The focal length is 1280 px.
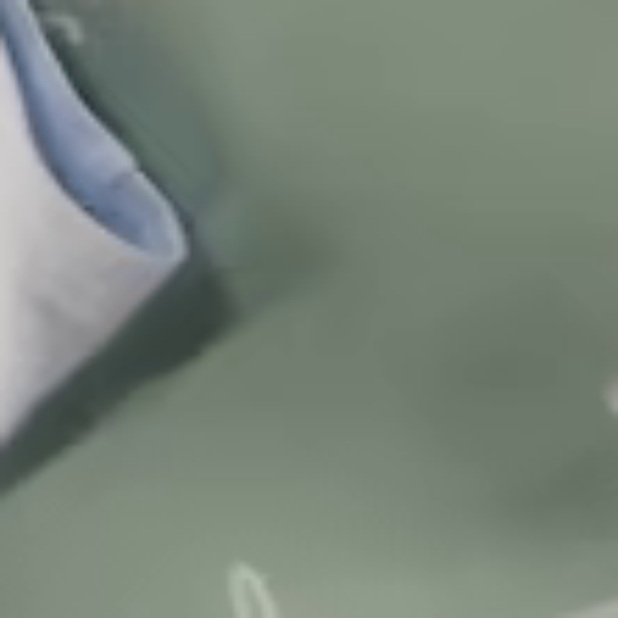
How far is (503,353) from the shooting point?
0.612ft

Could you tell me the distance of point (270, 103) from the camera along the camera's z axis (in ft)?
0.645

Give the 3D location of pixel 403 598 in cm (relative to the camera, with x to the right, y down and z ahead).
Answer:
(1.6, 4.8, 20.8)

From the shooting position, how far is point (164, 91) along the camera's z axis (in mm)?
207

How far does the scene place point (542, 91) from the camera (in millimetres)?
174

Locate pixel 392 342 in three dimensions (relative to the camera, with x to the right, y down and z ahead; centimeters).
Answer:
(1.3, 0.5, 19.6)

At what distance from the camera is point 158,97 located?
0.207 m

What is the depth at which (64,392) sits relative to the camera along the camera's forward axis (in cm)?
23.7

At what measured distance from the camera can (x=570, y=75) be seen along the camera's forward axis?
0.564ft

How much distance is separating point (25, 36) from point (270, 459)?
81mm

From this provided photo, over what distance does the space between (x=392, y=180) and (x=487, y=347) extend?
0.092ft

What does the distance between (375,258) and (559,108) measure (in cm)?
3.6

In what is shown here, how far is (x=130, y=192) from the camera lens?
8.32 inches

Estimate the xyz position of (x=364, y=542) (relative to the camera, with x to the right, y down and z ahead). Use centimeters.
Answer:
(0.9, 3.9, 20.9)

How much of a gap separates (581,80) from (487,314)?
0.117 ft

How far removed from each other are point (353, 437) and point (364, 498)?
0.035 ft

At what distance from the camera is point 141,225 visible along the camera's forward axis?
212 mm
